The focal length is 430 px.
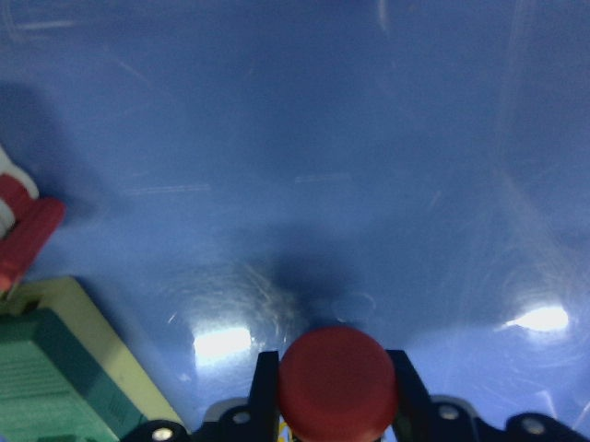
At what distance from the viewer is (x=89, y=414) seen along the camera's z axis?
0.512 ft

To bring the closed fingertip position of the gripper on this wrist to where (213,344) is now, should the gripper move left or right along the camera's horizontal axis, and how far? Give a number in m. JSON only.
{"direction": "left", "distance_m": 0.051}

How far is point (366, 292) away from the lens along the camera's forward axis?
17.7cm

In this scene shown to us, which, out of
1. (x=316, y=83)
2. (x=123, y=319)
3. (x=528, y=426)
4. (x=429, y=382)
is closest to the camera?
(x=528, y=426)

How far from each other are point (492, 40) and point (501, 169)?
0.044 meters

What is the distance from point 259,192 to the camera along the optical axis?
0.490ft

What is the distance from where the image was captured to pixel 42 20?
0.115 meters

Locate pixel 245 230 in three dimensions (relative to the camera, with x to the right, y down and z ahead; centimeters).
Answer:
(-2.0, 0.4, 15.9)

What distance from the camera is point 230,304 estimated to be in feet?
0.586

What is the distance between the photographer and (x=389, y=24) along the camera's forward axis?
117 mm

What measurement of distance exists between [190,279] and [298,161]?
67mm

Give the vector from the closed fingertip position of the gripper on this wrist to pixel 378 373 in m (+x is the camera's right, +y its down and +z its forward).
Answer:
(0.012, -0.013, -0.034)

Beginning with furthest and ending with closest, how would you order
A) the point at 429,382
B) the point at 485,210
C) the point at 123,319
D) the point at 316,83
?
the point at 429,382 > the point at 123,319 > the point at 485,210 > the point at 316,83

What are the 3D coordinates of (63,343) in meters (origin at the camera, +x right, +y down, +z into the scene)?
(-0.081, 0.042, 0.147)

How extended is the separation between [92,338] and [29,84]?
9.4 cm

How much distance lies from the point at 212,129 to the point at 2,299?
0.315 feet

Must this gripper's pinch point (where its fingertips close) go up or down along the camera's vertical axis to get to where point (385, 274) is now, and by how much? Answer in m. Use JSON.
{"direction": "up", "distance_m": 0.036}

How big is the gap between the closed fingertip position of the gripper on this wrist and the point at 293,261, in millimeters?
45

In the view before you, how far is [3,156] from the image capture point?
0.131 meters

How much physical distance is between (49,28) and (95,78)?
17mm

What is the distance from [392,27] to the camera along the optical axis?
0.117m

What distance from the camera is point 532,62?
12.3cm

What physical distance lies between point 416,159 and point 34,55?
119mm

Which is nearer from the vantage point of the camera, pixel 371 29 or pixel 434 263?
pixel 371 29

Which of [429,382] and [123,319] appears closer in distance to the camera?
[123,319]

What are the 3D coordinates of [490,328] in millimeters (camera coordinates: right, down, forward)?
(85, 48, 189)

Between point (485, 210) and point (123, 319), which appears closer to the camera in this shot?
point (485, 210)
